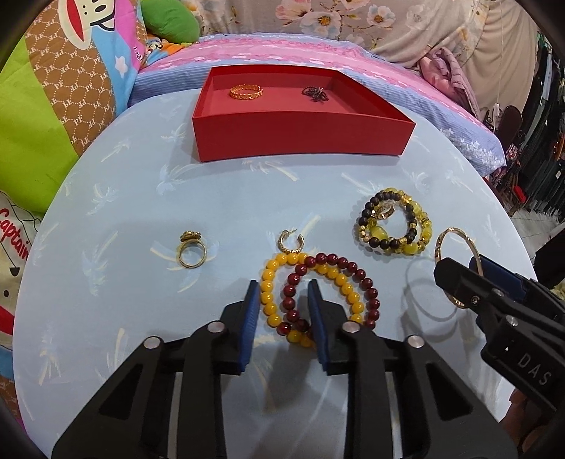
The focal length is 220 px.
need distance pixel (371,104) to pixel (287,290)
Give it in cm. Somewhere around 29.5 cm.
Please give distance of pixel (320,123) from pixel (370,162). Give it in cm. The distance is about 7.5 cm.
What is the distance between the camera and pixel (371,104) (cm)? The depth is 26.8 cm.
